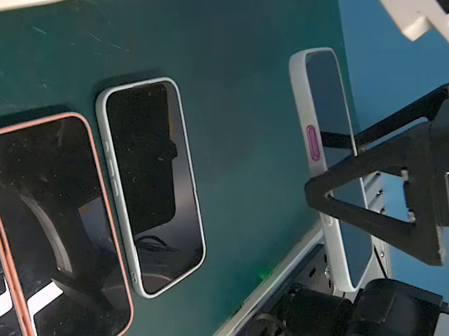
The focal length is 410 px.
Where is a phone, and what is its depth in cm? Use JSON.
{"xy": [138, 110], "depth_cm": 30.4}
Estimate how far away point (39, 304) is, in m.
0.25
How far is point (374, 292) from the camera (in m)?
0.39
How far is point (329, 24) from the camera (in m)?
0.53
